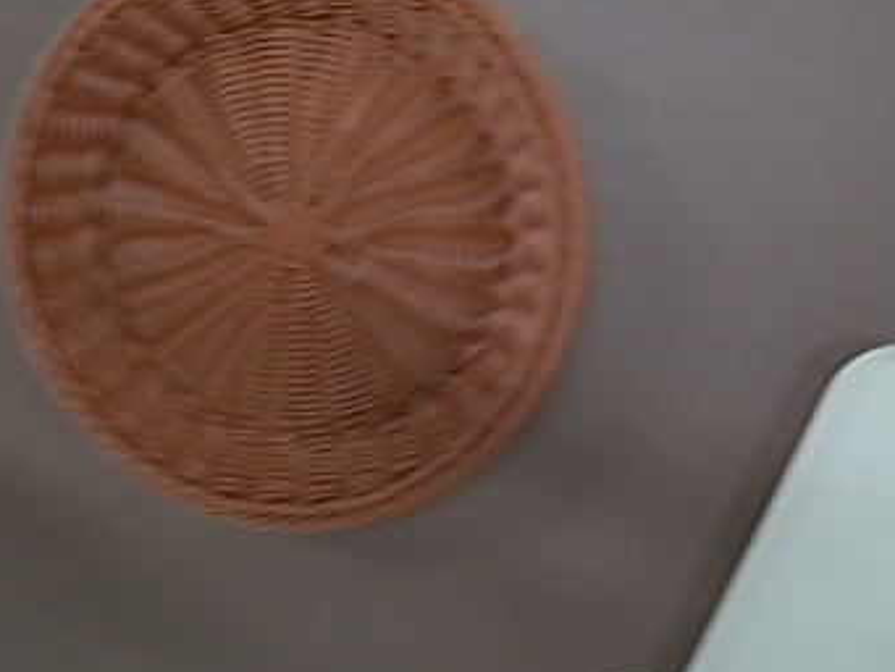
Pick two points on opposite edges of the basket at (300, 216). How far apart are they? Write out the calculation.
Actual size ≈ 28.8 cm
Edges: (3, 225), (583, 225)
Size in the image = 583 − 3 = 580 px
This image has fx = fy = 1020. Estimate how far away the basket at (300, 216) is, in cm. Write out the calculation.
Depth = focal length × actual size / size in the image = 1020 × 28.8 / 580 = 50.6 cm
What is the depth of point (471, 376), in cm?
51.7
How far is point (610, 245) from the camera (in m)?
0.519
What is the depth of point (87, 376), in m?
0.537
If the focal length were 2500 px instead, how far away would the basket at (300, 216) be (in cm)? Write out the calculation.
Depth = focal length × actual size / size in the image = 2500 × 28.8 / 580 = 124.1 cm
